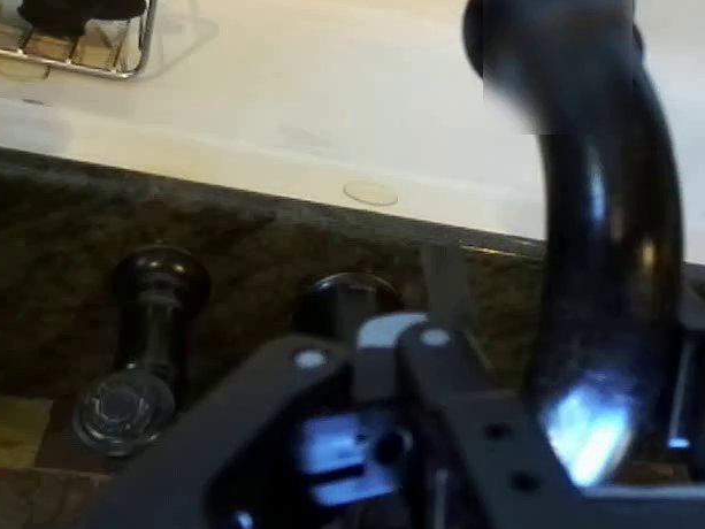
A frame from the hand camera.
Prompt: point (382, 297) or the side sprayer at (144, 347) nearer to camera
[A] point (382, 297)
[B] the side sprayer at (144, 347)
Response: [B] the side sprayer at (144, 347)

Prompt: Am I right that point (13, 307) is closer to the camera than point (361, 52), or not?
[A] No
[B] Yes
Response: [B] Yes

Prompt: Report the depth value at point (17, 112).
[A] 21 centimeters
[B] 42 centimeters
[C] 30 centimeters
Response: [B] 42 centimeters

Prompt: Kindly provide the distance between point (13, 307) and point (382, 297).
[A] 19 centimeters
[B] 4 centimeters
[C] 9 centimeters
Response: [A] 19 centimeters

Prompt: How far does the camera sit from point (479, 411)?
[A] 10 centimeters
[B] 21 centimeters
Response: [A] 10 centimeters

Prompt: i need the depth for point (665, 30)
[A] 23 centimeters
[B] 99 centimeters
[C] 61 centimeters
[D] 38 centimeters
Response: [C] 61 centimeters

Prompt: Tell me how far into the scene point (327, 283) sits, measured from the camera.
[A] 44 centimeters
[B] 22 centimeters
Response: [A] 44 centimeters

